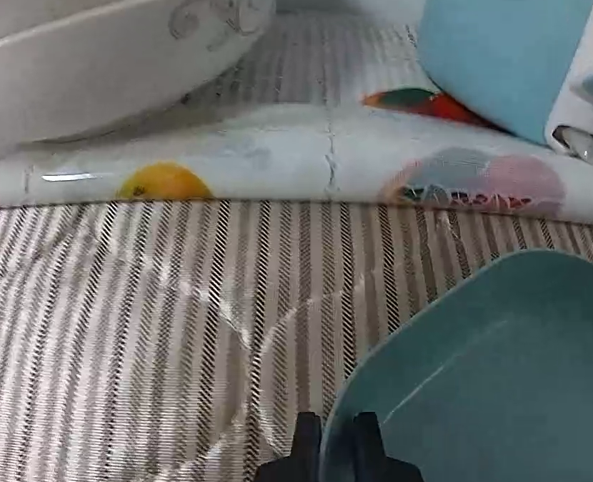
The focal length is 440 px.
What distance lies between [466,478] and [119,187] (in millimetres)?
160

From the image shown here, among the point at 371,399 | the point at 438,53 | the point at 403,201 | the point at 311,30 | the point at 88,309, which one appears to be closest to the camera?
the point at 371,399

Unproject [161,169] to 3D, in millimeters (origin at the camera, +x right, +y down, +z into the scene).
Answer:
(-50, -28, 159)

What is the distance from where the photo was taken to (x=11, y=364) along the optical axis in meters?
0.13

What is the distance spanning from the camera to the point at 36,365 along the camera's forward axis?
132 millimetres

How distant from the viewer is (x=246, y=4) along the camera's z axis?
0.15 meters

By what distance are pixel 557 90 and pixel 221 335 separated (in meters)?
0.18

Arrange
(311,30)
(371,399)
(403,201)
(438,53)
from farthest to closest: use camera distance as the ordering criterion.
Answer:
1. (311,30)
2. (438,53)
3. (403,201)
4. (371,399)

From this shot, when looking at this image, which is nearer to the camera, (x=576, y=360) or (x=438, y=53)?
(x=576, y=360)

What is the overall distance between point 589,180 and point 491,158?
50 mm

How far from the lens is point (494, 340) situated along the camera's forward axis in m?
0.14

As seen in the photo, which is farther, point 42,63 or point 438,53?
point 438,53

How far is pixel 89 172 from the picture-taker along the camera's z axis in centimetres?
16.0

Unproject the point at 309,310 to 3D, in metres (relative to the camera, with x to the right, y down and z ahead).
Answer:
(0.004, 0.024, 0.150)

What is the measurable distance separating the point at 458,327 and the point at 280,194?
8.1cm

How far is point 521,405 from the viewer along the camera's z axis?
0.12 meters

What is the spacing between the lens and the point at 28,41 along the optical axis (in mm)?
111

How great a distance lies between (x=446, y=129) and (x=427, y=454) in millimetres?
132

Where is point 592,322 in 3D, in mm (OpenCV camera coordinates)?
(111, 27, 135)

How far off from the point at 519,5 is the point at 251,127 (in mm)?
133

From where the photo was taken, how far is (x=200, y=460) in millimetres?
119

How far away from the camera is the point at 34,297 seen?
0.15 m

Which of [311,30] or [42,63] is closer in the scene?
[42,63]
